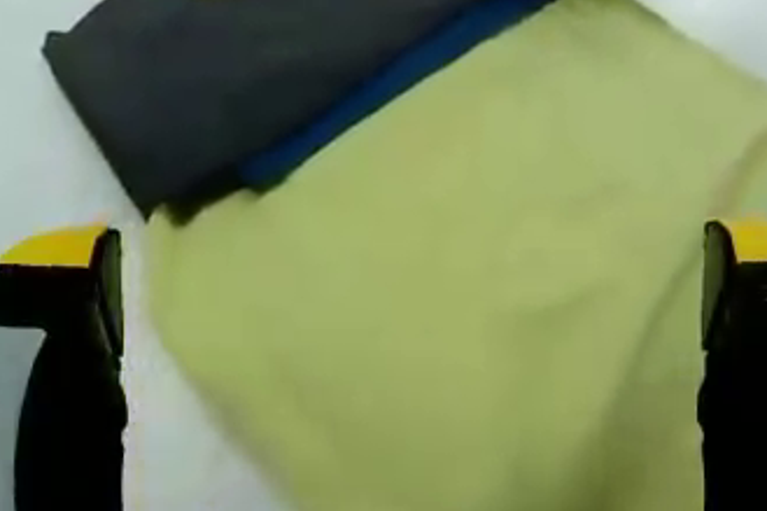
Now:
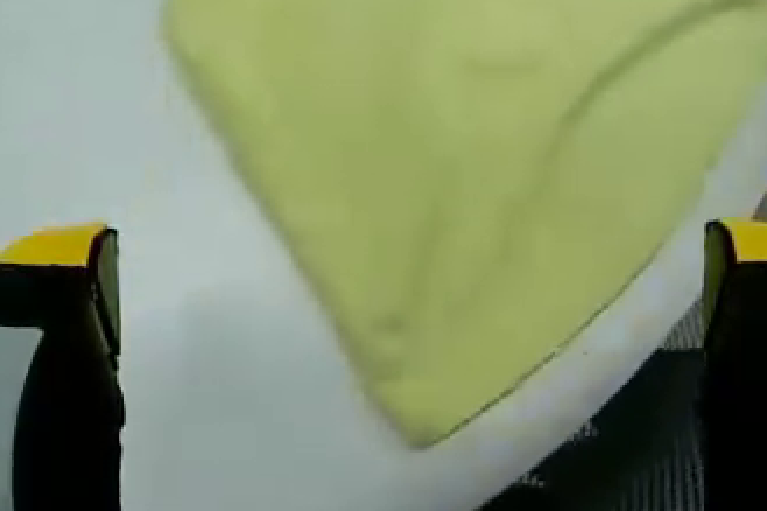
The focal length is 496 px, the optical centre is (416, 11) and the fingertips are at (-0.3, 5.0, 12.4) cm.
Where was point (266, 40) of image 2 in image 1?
[277, 340]
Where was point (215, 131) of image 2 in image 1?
[245, 455]
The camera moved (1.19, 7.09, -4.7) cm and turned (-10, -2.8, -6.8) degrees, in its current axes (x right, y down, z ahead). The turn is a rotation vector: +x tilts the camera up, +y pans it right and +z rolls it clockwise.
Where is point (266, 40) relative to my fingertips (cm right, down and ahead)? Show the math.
Match in image 1: (277, 340)
Lens distortion: too large to triangulate
Estimated depth ≈ 21.1 cm
Right of the camera ≈ -6.6 cm
Down from the camera ≈ 1.3 cm
From the fingertips = (right, down, depth) - fingertips = (-6.6, 1.3, 21.1) - (-0.3, 5.0, 12.4) = (-6.3, -3.7, 8.7) cm
If I closed now, would that point be between the fingertips? no
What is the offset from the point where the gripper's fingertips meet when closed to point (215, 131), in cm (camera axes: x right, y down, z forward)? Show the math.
Match in image 1: (245, 455)
Lens distortion: too large to triangulate
Estimated depth ≈ 18.0 cm
Right of the camera ≈ -7.9 cm
Down from the camera ≈ 4.7 cm
From the fingertips = (right, down, depth) - fingertips = (-7.9, 4.7, 18.0) - (-0.3, 5.0, 12.4) = (-7.6, -0.3, 5.6) cm
If I closed now, would that point be between the fingertips? no
